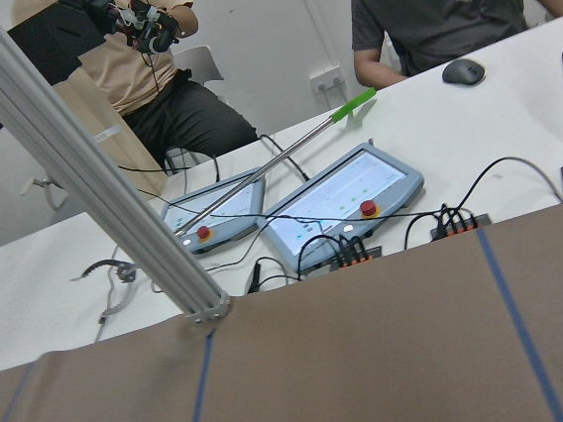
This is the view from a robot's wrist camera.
the spot at pixel (x=349, y=163) z-depth (inches) = 37.7
range to the spot at pixel (x=504, y=4) (inches) = 51.8
larger camera distance the spot at pixel (x=283, y=62) or the spot at pixel (x=78, y=341) = spot at pixel (x=283, y=62)
the spot at pixel (x=97, y=271) camera depth (inches) = 46.6
